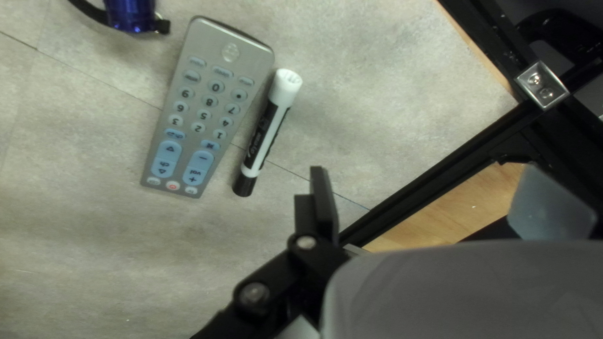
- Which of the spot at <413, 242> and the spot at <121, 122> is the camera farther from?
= spot at <413, 242>
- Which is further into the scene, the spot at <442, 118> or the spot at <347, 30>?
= spot at <442, 118>
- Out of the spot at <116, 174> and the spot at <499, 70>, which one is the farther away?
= spot at <116, 174>
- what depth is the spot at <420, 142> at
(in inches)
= 11.3
